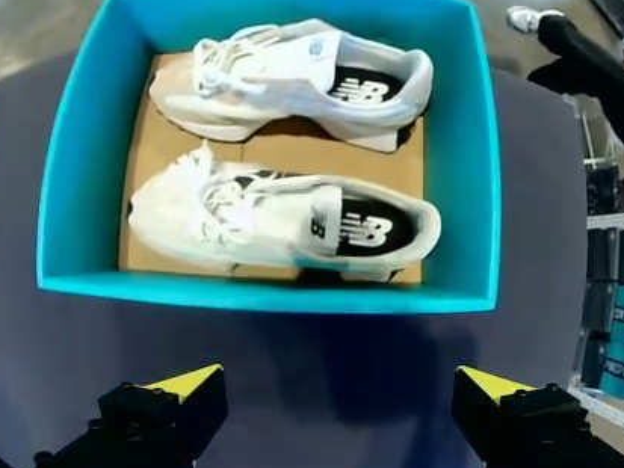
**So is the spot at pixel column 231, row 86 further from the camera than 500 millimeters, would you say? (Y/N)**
N

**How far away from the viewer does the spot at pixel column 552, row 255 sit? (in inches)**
14.4

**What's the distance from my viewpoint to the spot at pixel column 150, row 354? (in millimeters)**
324

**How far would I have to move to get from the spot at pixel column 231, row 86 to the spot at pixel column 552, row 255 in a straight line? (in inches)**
18.2

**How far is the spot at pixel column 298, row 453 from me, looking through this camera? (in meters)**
0.327

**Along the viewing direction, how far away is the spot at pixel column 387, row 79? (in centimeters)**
30.0

